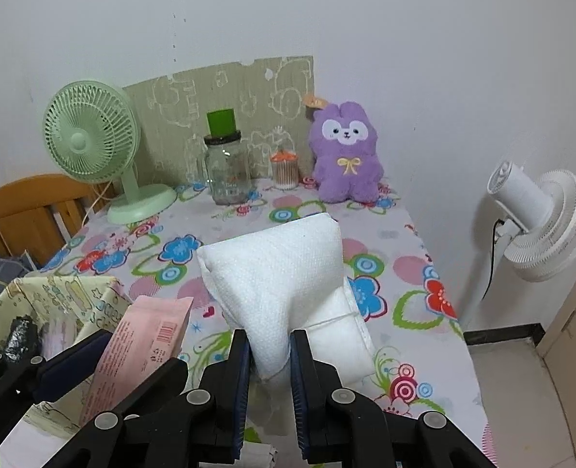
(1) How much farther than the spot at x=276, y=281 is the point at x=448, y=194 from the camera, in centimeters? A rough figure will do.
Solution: About 59 cm
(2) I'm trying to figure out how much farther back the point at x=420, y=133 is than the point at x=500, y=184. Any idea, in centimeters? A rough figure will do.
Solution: About 10 cm
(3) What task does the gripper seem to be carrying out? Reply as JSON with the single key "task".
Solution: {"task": "handling a white object with the gripper above the table"}
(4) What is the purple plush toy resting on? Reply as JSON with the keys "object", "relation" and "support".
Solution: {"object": "purple plush toy", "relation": "on", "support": "table"}
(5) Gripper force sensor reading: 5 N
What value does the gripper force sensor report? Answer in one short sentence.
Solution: The gripper force sensor reports 5 N.
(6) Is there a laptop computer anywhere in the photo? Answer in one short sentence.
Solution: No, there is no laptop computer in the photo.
